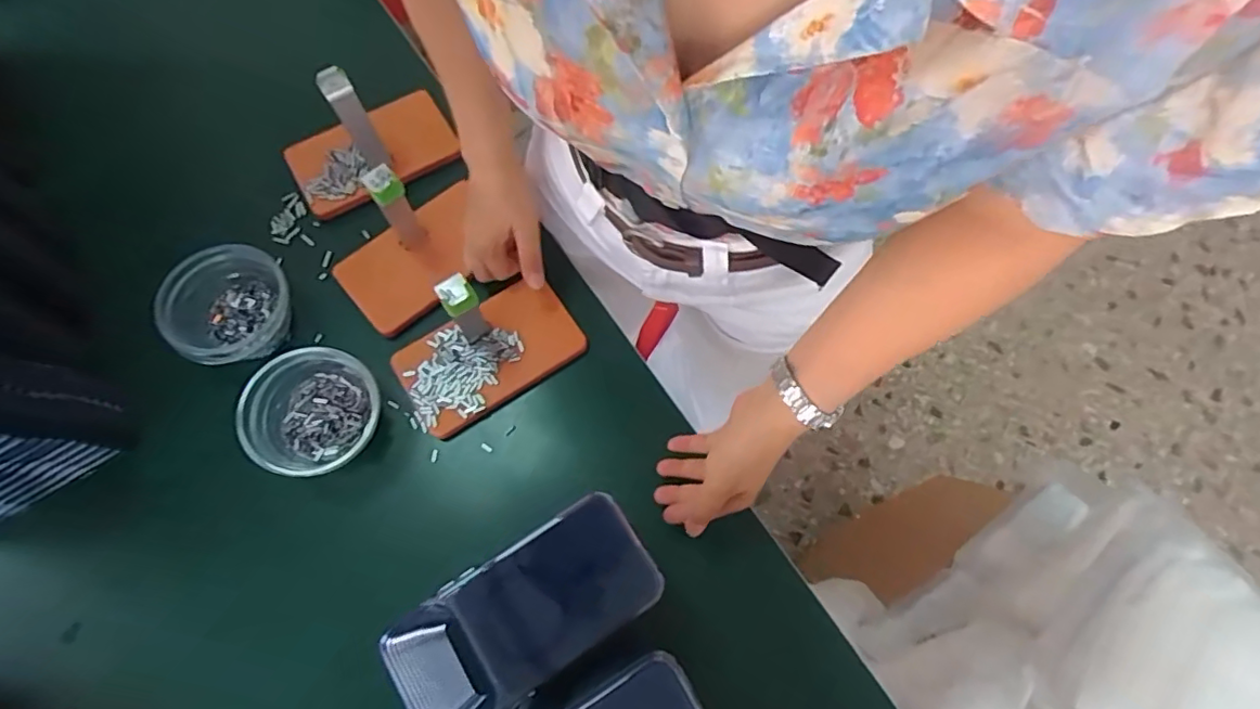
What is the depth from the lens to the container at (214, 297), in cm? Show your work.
Edge pixels: (152, 305), (291, 305)
Physical span across the line of sight ≈ 13.3 cm
Apparent span = 291 − 152 = 139 px
Focal length ≈ 620 px
Distance = focal length × physical span ÷ apparent span = 620 × 13.3 ÷ 139 = 59.3 cm
